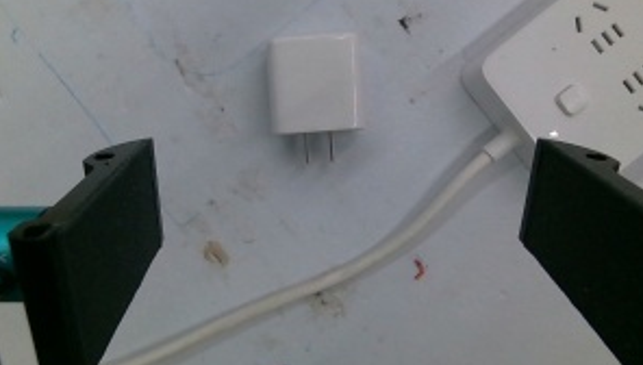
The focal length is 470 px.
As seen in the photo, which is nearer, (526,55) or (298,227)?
(526,55)

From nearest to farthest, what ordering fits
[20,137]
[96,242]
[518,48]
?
[96,242], [518,48], [20,137]

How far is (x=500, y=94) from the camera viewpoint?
0.235m

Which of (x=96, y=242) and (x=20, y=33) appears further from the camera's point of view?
(x=20, y=33)

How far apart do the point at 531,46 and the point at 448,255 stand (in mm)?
117

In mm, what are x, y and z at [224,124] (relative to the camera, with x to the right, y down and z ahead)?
(-54, -32, 260)

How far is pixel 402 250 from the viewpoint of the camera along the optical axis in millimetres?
266

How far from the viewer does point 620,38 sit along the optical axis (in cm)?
23.6

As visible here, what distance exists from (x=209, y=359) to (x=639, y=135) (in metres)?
0.254

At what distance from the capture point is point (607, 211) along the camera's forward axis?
3.33 inches

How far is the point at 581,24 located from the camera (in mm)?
235

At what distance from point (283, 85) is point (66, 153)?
0.128m

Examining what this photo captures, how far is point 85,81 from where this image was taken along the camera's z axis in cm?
25.5

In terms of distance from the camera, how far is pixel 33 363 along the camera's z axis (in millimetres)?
262

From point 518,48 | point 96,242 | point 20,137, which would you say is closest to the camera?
point 96,242

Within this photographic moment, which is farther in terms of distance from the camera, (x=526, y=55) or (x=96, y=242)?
(x=526, y=55)

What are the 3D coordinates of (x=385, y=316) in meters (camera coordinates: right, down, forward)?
(0.035, 0.074, 0.268)

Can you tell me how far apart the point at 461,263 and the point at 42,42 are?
265 millimetres

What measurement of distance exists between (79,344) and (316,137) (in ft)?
0.652

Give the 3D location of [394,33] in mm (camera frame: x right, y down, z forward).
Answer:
(40, -83, 261)

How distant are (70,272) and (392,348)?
8.96 inches

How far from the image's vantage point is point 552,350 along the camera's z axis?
0.272 metres

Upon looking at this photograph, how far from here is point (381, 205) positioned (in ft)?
0.869
